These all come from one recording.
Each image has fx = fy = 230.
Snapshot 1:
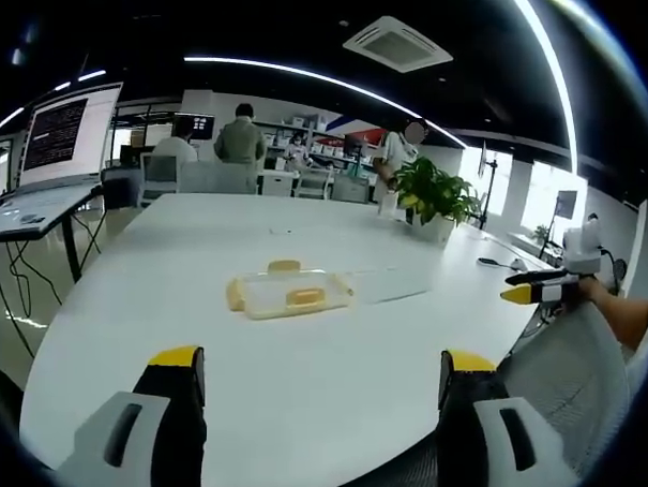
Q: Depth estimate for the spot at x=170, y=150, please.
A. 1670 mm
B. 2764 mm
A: A. 1670 mm
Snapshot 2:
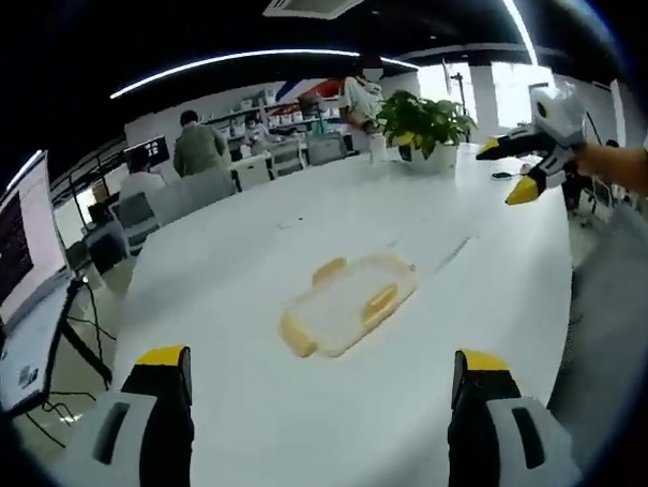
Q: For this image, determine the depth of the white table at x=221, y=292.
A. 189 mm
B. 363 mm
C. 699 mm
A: B. 363 mm
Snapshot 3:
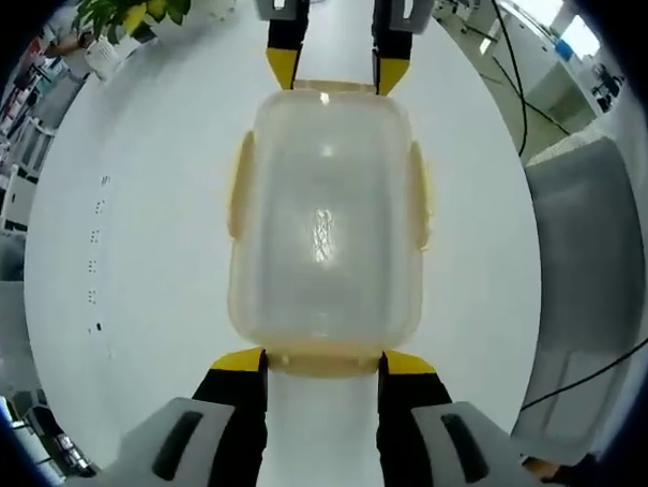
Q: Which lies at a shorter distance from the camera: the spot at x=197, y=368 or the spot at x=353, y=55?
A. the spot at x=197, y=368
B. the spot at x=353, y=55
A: A. the spot at x=197, y=368
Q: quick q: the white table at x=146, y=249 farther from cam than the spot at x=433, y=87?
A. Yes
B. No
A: B. No
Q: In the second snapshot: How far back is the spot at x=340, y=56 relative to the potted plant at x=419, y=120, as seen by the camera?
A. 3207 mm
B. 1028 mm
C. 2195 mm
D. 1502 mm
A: A. 3207 mm
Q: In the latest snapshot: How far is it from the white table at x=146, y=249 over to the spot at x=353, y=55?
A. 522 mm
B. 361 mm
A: B. 361 mm
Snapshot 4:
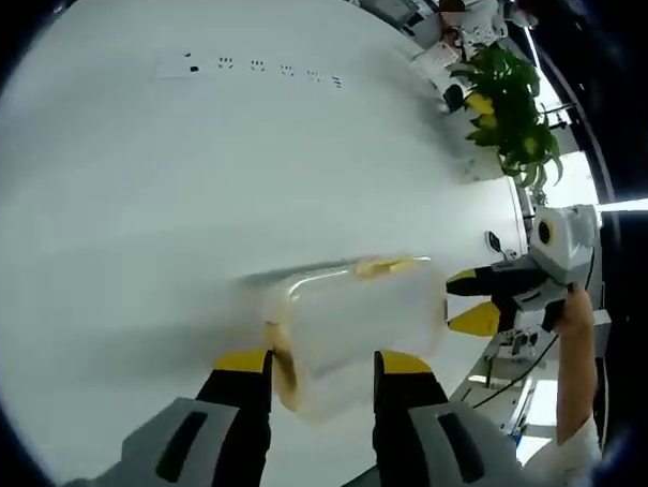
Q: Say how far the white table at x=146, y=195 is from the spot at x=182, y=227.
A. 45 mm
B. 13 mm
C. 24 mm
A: A. 45 mm
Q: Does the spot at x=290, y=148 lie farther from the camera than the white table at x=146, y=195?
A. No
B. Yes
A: B. Yes
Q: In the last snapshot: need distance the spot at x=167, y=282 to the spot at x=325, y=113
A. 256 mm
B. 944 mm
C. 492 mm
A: A. 256 mm
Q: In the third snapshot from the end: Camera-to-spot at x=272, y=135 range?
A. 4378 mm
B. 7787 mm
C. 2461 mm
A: A. 4378 mm
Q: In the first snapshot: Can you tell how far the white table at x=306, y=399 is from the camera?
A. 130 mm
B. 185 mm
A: B. 185 mm
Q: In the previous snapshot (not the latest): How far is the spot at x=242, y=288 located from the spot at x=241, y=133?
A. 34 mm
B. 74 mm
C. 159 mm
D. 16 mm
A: C. 159 mm
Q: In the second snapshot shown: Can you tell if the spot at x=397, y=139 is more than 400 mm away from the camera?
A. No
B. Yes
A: B. Yes
